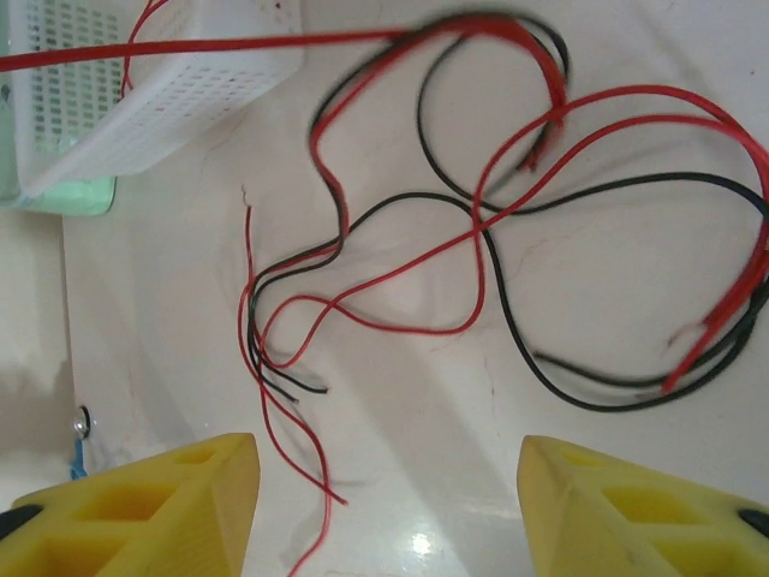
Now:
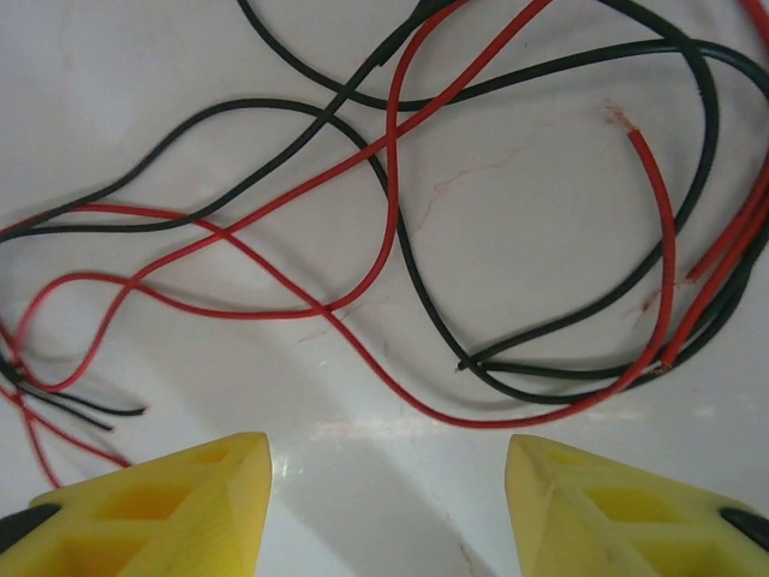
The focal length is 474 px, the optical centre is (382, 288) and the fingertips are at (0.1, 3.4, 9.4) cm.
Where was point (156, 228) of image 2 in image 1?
[350, 270]
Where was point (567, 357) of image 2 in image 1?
[610, 376]
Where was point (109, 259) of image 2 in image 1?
[322, 287]
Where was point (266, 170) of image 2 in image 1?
[417, 236]
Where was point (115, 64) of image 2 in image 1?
[345, 171]
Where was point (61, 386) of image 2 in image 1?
[283, 368]
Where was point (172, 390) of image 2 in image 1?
[346, 378]
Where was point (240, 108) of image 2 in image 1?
[409, 198]
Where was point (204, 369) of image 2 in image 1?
[368, 365]
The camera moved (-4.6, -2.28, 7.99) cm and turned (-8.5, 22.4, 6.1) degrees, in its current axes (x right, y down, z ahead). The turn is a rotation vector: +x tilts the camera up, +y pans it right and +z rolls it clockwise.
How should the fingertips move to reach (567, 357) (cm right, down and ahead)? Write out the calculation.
Match in image 1: (610, 376)
Lens distortion: small
With the camera's turn undone = (610, 376) rotated by (8.5, -22.4, -6.1) degrees = (411, 286)
Shift in x = 411 - 567 = -156 px
Pixels from centre = 411 - 382 = 29 px
Depth = (focal length * move right - pixels from centre * move ahead) / shift = (474 * (-4.6) - 29 * 7.99) / (-156) = (-2180.4 - 231.71) / (-156) = -2412.11 / (-156) = 15.5 cm
Right of the camera = (x - centre x) * depth / focal length = (567 - 382) * 15.5 / 474 = 6.0 cm
Down from the camera = (y - centre y) * depth / focal length = (357 - 288) * 15.5 / 474 = 2.3 cm
Offset = (right, down, depth) - fingertips = (6.0, 2.3, 15.5) - (0.1, 3.4, 9.4) = (5.9, -1.1, 6.1) cm
Between the fingers? no
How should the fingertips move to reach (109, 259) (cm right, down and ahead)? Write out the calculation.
Match in image 1: (322, 287)
Lens distortion: small
With the camera's turn undone = (322, 287) rotated by (8.5, -22.4, -6.1) degrees = (107, 229)
Shift in y = 229 - 259 = -30 px
Pixels from centre = 229 - 288 = -59 px
Depth = (focal length * move down - pixels from centre * move ahead) / shift = (474 * (-2.28) - (-59) * 7.99) / (-30) = (-1080.72 - (-471.41)) / (-30) = -609.31 / (-30) = 20.3 cm
Right of the camera = (x - centre x) * depth / focal length = (109 - 382) * 20.3 / 474 = -11.7 cm
Down from the camera = (y - centre y) * depth / focal length = (259 - 288) * 20.3 / 474 = -1.2 cm
Offset = (right, down, depth) - fingertips = (-11.7, -1.2, 20.3) - (0.1, 3.4, 9.4) = (-11.8, -4.6, 10.9) cm
Between the fingers? no
